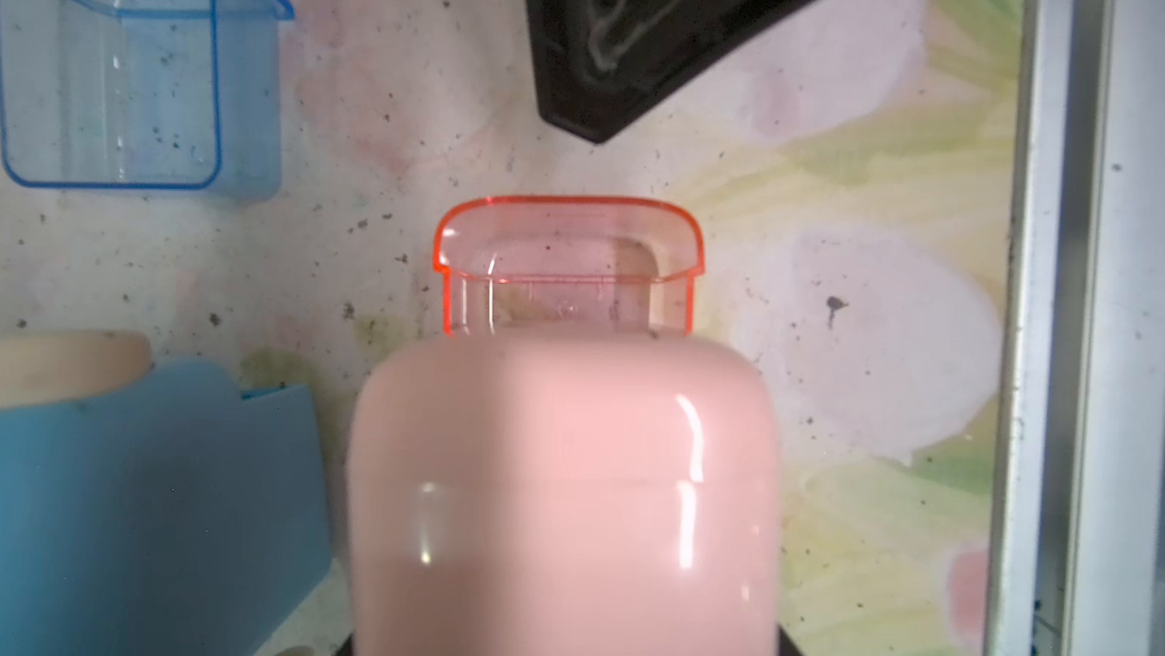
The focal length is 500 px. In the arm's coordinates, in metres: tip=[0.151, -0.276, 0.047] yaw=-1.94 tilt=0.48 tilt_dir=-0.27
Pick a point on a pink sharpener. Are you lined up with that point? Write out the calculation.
Pink sharpener: pixel (562, 542)
Spot straight below the gripper: (574, 519)
Error right in the image ≈ 0.002 m
Error up in the image ≈ 0.026 m, after correcting for the viewing angle (in raw pixels, the point is below the landing spot)
Image right, in the arm's axes = (cos(yaw), sin(yaw)) = (cos(-1.94), sin(-1.94)) = (-0.361, -0.933)
Image up, in the arm's axes = (-sin(yaw), cos(yaw)) = (0.933, -0.361)
Move = error right × image right + error up × image up = 0.002 × (-0.361, -0.933) + 0.026 × (0.933, -0.361) = (0.024, -0.011) m
Target = tip + move = (0.151, -0.276) + (0.024, -0.011) = (0.175, -0.287) m
Length of the move = √(0.024² + (-0.011)²) = 0.026 m
Lined up (within 0.02 m)? 0.026 ≥ 0.02, so no
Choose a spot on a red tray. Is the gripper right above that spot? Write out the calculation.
Red tray: pixel (566, 264)
Spot straight below the gripper: (574, 519)
Error right in the image ≈ -0.002 m
Error up in the image ≈ 0.064 m
Image right, in the arm's axes = (cos(yaw), sin(yaw)) = (cos(-1.94), sin(-1.94)) = (-0.361, -0.933)
Image up, in the arm's axes = (-sin(yaw), cos(yaw)) = (0.933, -0.361)
Move = error right × image right + error up × image up = -0.002 × (-0.361, -0.933) + 0.064 × (0.933, -0.361) = (0.060, -0.021) m
Target = tip + move = (0.151, -0.276) + (0.060, -0.021) = (0.211, -0.297) m
Length of the move = √(0.060² + (-0.021)²) = 0.064 m
Lined up (within 0.02 m)? 0.064 ≥ 0.02, so no
